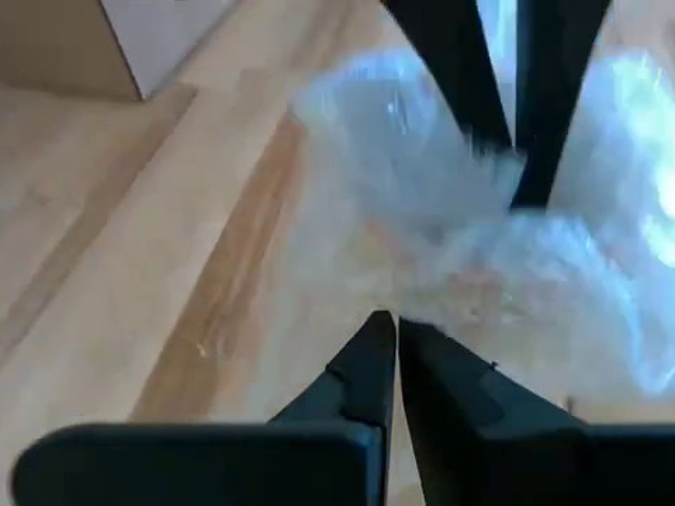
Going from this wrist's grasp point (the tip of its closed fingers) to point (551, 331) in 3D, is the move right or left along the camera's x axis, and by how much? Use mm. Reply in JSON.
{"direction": "right", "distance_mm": 42}

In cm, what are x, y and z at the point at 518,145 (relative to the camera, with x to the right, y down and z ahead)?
(4.3, -2.6, 10.7)

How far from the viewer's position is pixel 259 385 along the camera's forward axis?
202 mm

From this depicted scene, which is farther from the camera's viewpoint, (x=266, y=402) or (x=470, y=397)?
(x=266, y=402)

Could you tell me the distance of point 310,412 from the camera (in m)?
0.061

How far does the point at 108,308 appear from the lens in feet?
0.753

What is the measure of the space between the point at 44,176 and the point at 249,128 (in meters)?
0.130

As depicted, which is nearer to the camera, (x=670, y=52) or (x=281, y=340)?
(x=281, y=340)

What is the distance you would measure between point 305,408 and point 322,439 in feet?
0.095

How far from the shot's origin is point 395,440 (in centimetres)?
18.5

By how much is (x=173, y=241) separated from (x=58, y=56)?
0.175 metres

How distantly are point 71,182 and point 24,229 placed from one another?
0.130 feet

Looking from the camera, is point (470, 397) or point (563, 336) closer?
point (470, 397)

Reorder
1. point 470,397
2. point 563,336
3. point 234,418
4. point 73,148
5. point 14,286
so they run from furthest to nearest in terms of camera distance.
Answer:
point 73,148 → point 14,286 → point 234,418 → point 563,336 → point 470,397

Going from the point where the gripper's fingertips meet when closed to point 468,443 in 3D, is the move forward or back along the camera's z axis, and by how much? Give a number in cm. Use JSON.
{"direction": "back", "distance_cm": 5.1}

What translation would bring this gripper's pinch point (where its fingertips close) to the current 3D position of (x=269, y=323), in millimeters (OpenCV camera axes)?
(-48, 14, 111)

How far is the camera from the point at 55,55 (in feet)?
1.043

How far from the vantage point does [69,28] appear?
29.7 cm

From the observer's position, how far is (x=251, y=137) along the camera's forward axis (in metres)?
0.303

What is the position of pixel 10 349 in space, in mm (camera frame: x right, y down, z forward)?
(-154, 45, 219)

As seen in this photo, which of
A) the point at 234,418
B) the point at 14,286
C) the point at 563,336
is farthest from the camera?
the point at 14,286

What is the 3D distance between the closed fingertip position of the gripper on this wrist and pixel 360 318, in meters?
0.112

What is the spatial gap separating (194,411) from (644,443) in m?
0.191

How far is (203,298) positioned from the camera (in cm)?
23.1

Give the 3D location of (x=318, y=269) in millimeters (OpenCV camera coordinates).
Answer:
(-10, 8, 238)

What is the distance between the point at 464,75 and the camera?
0.338 ft

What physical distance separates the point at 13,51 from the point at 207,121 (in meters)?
0.147
